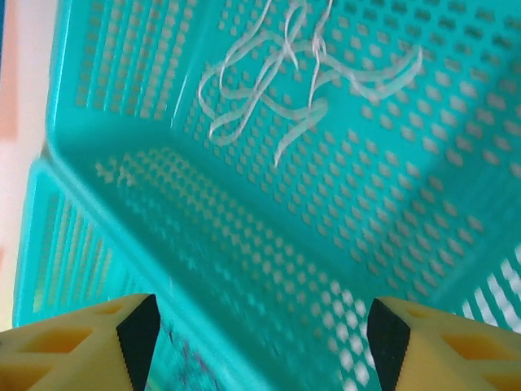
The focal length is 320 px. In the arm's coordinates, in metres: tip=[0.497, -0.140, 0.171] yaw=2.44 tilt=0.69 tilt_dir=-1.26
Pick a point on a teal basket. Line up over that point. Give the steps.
Teal basket: at (266, 261)
Going straight down, the gripper lands at: (390, 222)
Error right in the picture ~ -0.073 m
Error up in the picture ~ -0.030 m
Picture right, in the arm's axes = (cos(yaw), sin(yaw)) = (cos(2.44), sin(2.44)) = (-0.764, 0.645)
Picture up, in the arm's axes = (-sin(yaw), cos(yaw)) = (-0.645, -0.764)
Move = error right * picture right + error up * picture up = -0.073 * (-0.764, 0.645) + (-0.030) * (-0.645, -0.764) = (0.075, -0.024) m
New position = tip + move = (0.497, -0.140) + (0.075, -0.024) = (0.572, -0.164) m
Length of the move = sqrt(0.075**2 + (-0.024)**2) = 0.079 m
Lined up before the move (within 0.02 m)? 0.079 >= 0.02, so no
